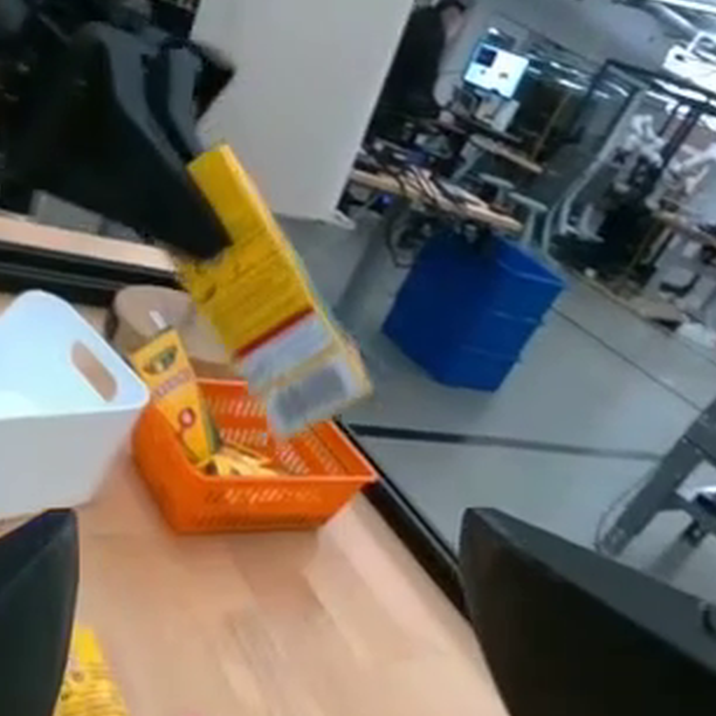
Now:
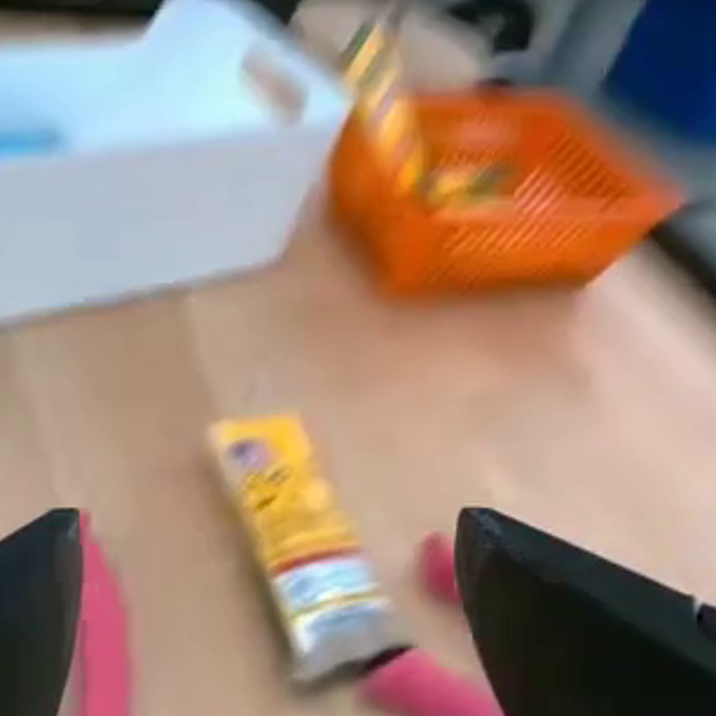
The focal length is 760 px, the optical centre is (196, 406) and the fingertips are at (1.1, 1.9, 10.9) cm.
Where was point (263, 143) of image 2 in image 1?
[82, 424]
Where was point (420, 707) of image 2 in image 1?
out of view
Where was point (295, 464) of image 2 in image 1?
[90, 667]
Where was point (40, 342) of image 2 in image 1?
out of view
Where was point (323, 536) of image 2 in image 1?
out of view
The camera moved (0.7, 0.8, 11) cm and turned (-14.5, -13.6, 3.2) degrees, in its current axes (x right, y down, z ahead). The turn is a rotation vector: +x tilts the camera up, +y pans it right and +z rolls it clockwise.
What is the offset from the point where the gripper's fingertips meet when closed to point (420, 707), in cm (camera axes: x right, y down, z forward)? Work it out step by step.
Match in image 1: out of view, so can't triangulate
Depth by eye ≈ 22.0 cm
Right of the camera = (x - centre x) · depth / focal length = (420 - 196) · 22.0 / 760 = 6.5 cm
Down from the camera = (y - centre y) · depth / focal length = (707 - 406) · 22.0 / 760 = 8.7 cm
Offset = (right, down, depth) - fingertips = (6.5, 8.7, 22.0) - (1.1, 1.9, 10.9) = (5.4, 6.8, 11.1) cm
Is that point where the fingertips would close? no
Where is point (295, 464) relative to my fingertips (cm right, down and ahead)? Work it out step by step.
Match in image 1: (90, 667)
Lens distortion: small, but the point shifts too little to triangulate reliably
Depth by eye ≈ 26.5 cm
Right of the camera = (x - centre x) · depth / focal length = (295 - 196) · 26.5 / 760 = 3.5 cm
Down from the camera = (y - centre y) · depth / focal length = (464 - 406) · 26.5 / 760 = 2.0 cm
Offset = (right, down, depth) - fingertips = (3.5, 2.0, 26.5) - (1.1, 1.9, 10.9) = (2.4, 0.1, 15.6) cm
Is that point where the fingertips would close? no
